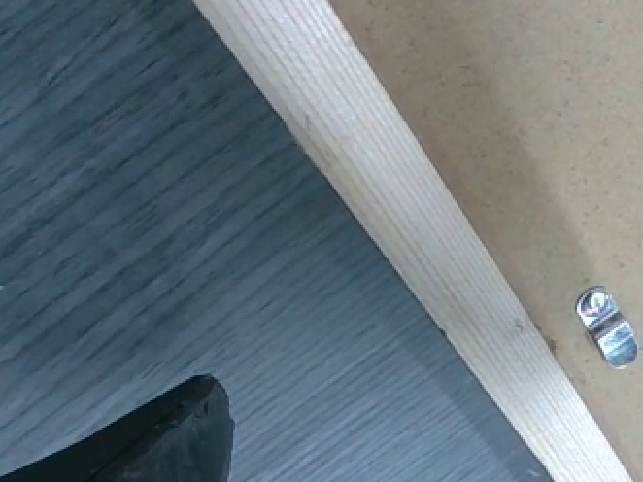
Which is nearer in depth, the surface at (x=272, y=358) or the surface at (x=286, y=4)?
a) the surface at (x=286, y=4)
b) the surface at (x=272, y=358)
a)
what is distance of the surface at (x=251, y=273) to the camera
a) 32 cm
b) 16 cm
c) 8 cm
b)
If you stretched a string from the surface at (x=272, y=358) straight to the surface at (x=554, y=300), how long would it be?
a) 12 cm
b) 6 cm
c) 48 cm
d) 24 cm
b)
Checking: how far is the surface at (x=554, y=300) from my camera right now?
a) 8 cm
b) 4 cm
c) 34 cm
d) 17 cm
d)
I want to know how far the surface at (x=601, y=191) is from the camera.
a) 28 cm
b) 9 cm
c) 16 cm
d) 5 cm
c)
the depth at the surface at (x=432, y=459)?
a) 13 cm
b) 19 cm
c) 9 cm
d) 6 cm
b)
